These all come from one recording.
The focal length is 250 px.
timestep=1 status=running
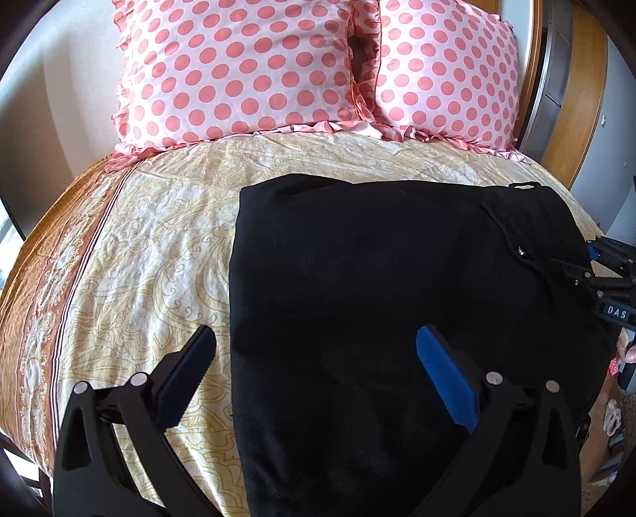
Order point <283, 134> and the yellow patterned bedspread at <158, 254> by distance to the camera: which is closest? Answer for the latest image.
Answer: The yellow patterned bedspread at <158, 254>.
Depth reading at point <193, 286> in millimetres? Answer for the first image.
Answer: Approx. 163 mm.
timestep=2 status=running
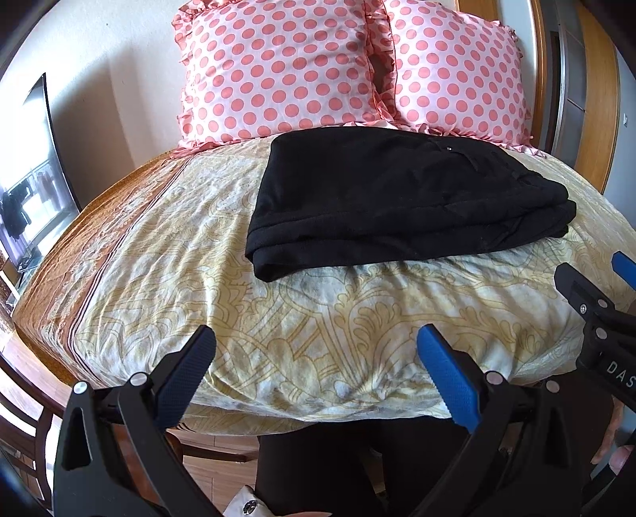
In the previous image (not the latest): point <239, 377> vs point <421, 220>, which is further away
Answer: Point <421, 220>.
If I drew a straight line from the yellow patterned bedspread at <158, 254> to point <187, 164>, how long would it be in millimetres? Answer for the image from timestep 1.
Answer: Approx. 178 mm.
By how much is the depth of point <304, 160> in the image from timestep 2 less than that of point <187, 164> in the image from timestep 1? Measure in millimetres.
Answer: 65 mm.
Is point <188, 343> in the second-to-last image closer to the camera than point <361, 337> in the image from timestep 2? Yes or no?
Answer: Yes.
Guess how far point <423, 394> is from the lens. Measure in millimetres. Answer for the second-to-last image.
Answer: Approx. 103 mm.
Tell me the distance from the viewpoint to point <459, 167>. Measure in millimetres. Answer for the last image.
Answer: Approx. 209 mm.
